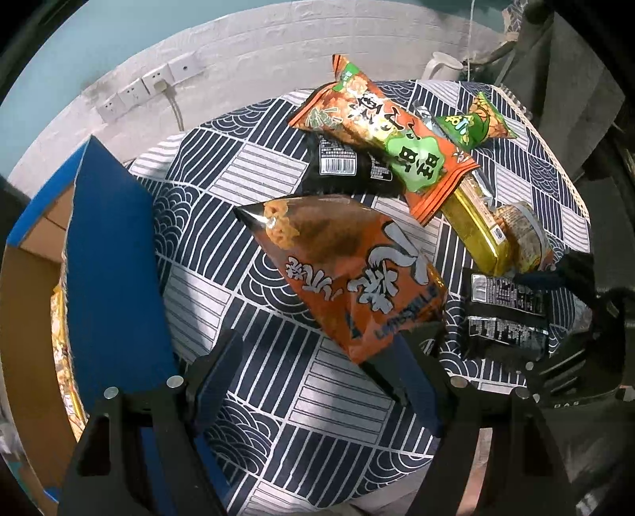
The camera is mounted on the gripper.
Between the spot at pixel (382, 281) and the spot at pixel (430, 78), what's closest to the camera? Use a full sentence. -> Of the spot at pixel (382, 281) and the spot at pixel (430, 78), the lower depth value goes to the spot at pixel (382, 281).
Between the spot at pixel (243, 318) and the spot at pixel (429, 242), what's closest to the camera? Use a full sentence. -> Of the spot at pixel (243, 318) and the spot at pixel (429, 242), the lower depth value goes to the spot at pixel (243, 318).
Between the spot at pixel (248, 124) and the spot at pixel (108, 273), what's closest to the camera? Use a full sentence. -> Of the spot at pixel (248, 124) and the spot at pixel (108, 273), the lower depth value goes to the spot at pixel (108, 273).
